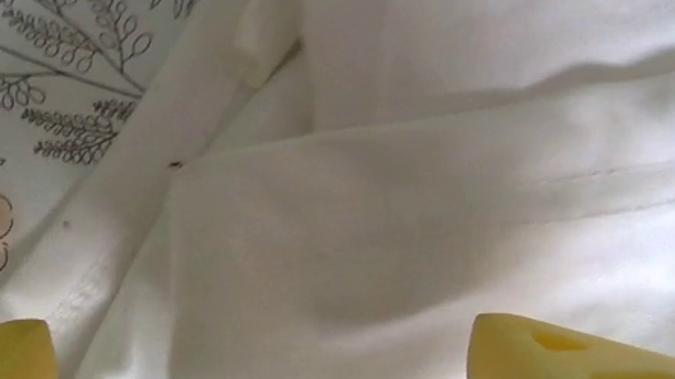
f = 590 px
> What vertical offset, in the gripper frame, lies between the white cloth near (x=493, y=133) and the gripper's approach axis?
Up: 28 mm
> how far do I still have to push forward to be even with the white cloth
18 mm
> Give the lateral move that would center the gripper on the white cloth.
Right: 38 mm
